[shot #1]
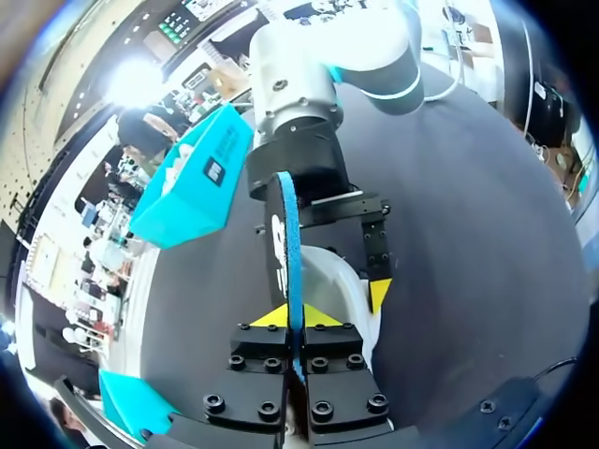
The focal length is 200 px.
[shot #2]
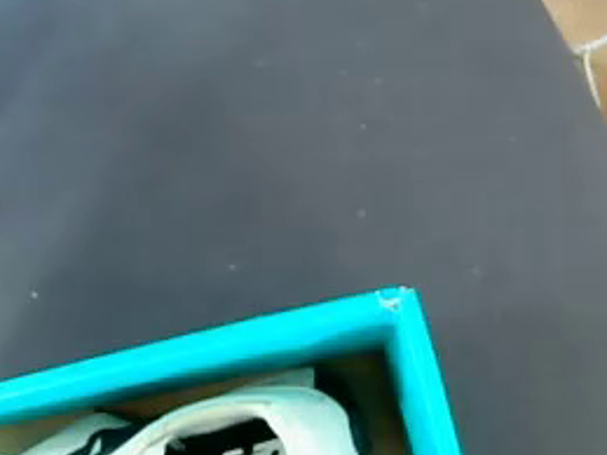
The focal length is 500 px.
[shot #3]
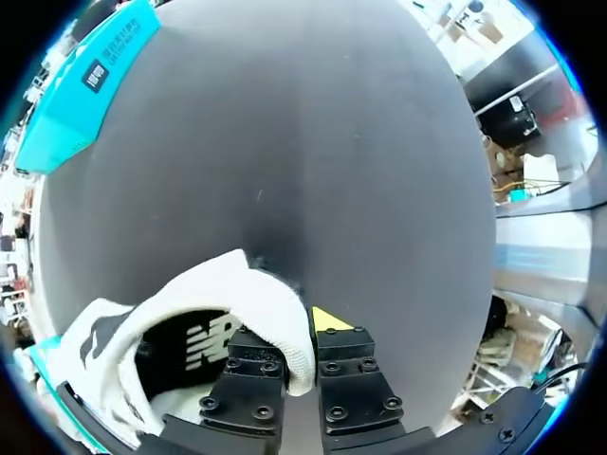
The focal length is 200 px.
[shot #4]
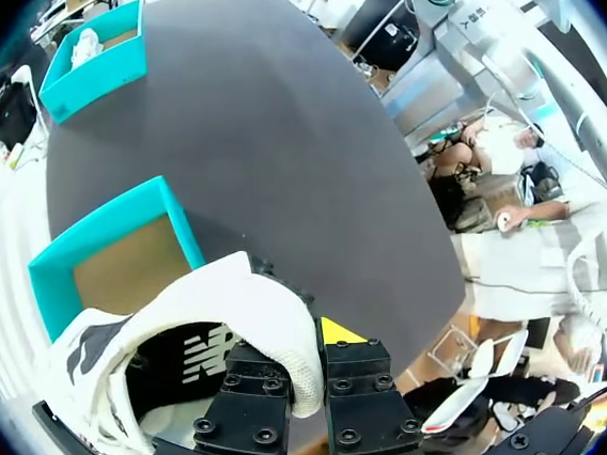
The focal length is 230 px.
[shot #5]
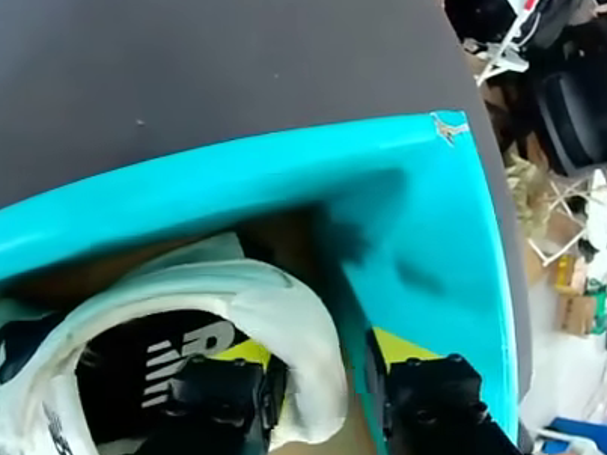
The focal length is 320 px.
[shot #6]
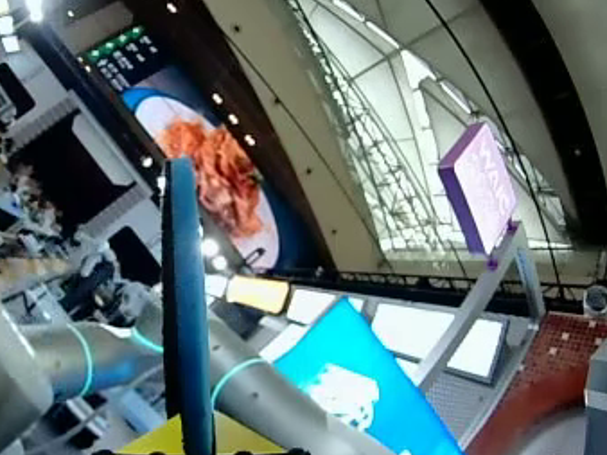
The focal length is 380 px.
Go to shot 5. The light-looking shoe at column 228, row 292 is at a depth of 90 mm.
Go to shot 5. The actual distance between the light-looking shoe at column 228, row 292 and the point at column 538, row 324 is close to 2024 mm.
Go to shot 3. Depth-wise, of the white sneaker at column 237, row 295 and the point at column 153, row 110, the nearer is the white sneaker at column 237, row 295.
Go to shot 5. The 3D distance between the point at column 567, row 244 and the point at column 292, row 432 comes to 2043 mm.
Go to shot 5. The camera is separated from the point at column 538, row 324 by 1443 mm.
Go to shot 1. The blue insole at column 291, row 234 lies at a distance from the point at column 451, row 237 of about 203 mm.
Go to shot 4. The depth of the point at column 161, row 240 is 348 mm.
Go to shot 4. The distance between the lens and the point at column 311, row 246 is 452 mm.
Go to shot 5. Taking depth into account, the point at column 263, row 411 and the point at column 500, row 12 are 999 mm apart.
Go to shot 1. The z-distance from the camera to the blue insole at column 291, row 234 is 92 mm.
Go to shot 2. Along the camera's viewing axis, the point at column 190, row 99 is 402 mm out.
